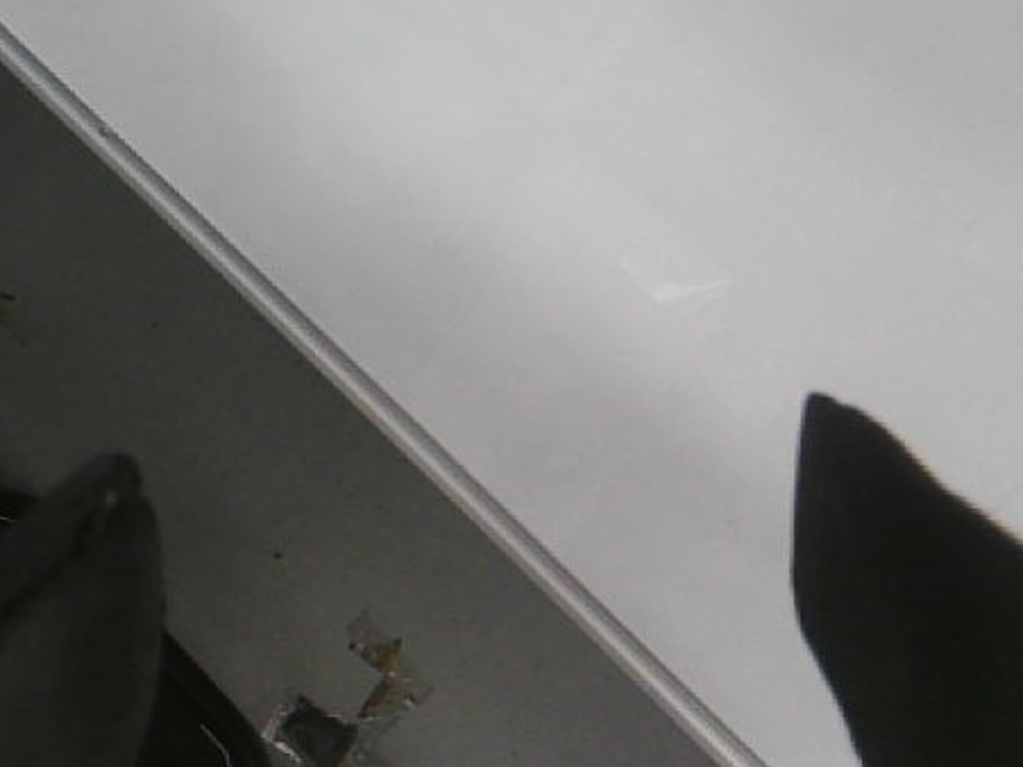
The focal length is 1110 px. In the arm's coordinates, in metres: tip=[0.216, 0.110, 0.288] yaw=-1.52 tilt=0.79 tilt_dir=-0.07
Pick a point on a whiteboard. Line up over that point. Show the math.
Whiteboard: at (427, 110)
Going straight down, the gripper lands at: (363, 705)
Gap right in the image ~ 0.008 m
Gap up in the image ~ 0.185 m
Image right, in the arm's axes = (cos(yaw), sin(yaw)) = (cos(-1.52), sin(-1.52)) = (0.051, -0.999)
Image up, in the arm's axes = (-sin(yaw), cos(yaw)) = (0.999, 0.051)
Move = gap right * image right + gap up * image up = 0.008 * (0.051, -0.999) + 0.185 * (0.999, 0.051) = (0.185, 0.001) m
New position = tip + move = (0.216, 0.110) + (0.185, 0.001) = (0.401, 0.111) m
Distance to move = sqrt(0.185**2 + 0.001**2) = 0.185 m
Already lined up (within 0.02 m)? 0.185 >= 0.02, so no
